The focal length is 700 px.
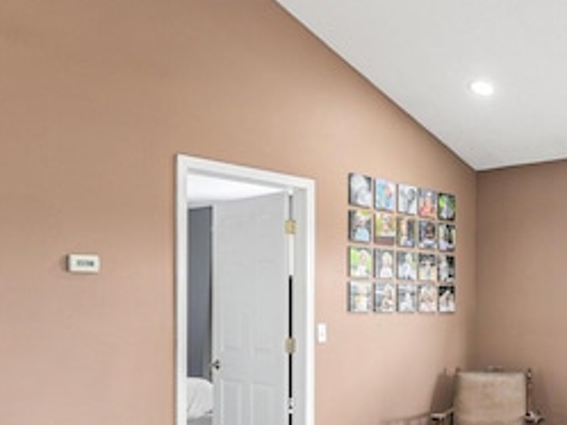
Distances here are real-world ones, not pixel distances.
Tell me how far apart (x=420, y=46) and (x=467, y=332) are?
231 cm

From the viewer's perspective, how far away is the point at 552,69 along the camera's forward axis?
4.12 m

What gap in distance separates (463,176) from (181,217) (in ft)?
8.31

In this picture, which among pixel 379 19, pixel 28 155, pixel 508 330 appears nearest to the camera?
pixel 28 155

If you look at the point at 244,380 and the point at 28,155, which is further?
the point at 244,380

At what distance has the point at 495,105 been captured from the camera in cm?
466

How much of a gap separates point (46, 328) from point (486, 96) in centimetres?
294

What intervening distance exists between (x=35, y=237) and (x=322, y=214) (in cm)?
168

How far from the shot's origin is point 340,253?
458 centimetres

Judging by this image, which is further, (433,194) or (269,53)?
(433,194)

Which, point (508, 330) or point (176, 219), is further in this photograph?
point (508, 330)

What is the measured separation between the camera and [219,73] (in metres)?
4.12

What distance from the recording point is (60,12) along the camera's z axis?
144 inches

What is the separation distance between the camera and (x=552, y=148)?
494 centimetres

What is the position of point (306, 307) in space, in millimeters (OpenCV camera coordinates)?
(158, 594, 4391)

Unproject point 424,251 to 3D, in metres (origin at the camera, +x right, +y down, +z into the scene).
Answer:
(1.04, 0.28, 5.09)

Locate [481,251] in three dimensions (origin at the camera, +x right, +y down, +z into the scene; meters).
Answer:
(1.60, 0.30, 5.52)

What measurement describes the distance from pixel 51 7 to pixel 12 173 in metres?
0.78

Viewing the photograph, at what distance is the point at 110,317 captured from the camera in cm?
363

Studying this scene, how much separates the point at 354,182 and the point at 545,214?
1.56m

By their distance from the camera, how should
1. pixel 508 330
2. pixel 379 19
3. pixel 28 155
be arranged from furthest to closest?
pixel 508 330, pixel 379 19, pixel 28 155

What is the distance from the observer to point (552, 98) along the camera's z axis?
4390 millimetres

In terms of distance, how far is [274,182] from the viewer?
14.2 feet
